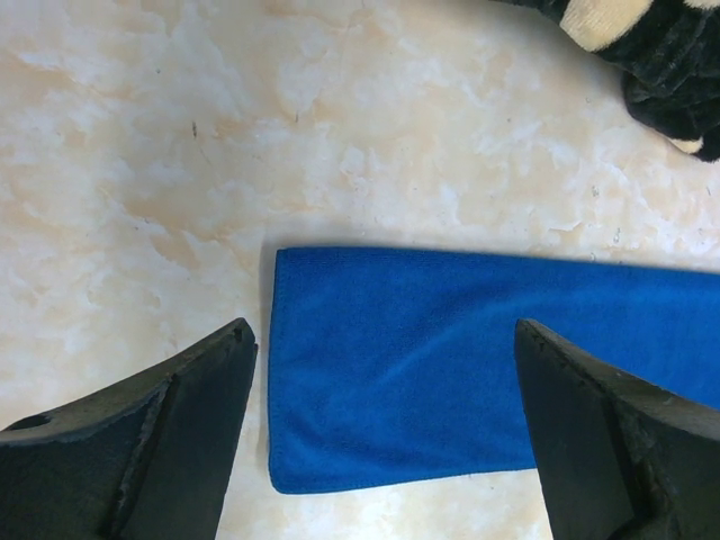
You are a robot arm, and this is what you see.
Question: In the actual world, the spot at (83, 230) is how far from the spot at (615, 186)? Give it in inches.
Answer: 13.3

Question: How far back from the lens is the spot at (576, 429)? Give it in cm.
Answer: 10.1

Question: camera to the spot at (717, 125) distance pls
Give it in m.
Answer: 0.317

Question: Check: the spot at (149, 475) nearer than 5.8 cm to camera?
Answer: No.

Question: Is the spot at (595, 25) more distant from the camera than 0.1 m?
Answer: Yes.

